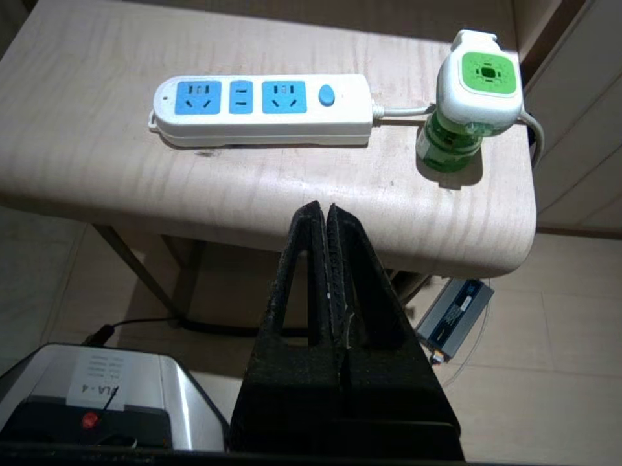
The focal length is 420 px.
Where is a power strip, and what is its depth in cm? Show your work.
Position in the image: (269, 109)
Endpoints: (151, 111), (372, 109)
Apparent size = sqrt((372 - 151)^2 + (111 - 109)^2) = 221 px
True size: about 17.3 cm
Distance from the camera = focal length * true size / apparent size = 420 * 17.3 / 221 = 32.9 cm
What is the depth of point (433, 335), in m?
1.033
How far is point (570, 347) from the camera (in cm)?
107.6
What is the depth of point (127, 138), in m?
0.342
